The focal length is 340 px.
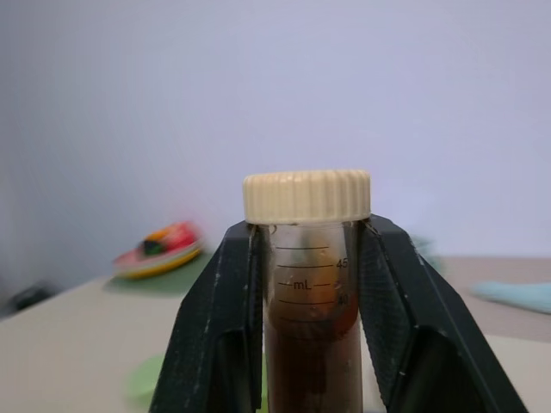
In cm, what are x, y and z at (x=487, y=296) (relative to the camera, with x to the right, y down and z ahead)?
(25.4, 10.9, 39.5)

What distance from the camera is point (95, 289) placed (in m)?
0.780

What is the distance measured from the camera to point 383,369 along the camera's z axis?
72mm

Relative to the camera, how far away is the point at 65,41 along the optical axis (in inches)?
35.51

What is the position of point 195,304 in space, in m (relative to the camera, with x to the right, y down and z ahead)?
(-0.014, 0.019, 0.064)

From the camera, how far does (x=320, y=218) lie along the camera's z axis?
0.078 meters

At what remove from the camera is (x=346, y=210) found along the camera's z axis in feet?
0.262

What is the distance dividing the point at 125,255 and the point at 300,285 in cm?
85.9

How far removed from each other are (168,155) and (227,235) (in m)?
0.799

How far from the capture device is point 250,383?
66 millimetres

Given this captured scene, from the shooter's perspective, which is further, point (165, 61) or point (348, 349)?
point (165, 61)

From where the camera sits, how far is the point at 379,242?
76 mm

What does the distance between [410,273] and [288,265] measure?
0.028 metres

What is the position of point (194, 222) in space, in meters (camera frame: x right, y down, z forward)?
(-0.196, 0.046, 0.862)

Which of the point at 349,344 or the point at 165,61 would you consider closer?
the point at 349,344

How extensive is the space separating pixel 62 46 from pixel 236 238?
3.581 ft

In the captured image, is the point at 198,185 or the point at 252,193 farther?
the point at 198,185

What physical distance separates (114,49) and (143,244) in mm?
482

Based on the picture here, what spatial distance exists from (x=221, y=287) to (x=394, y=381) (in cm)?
3.8

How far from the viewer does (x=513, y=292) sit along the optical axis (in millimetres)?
377

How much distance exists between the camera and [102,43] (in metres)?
0.837
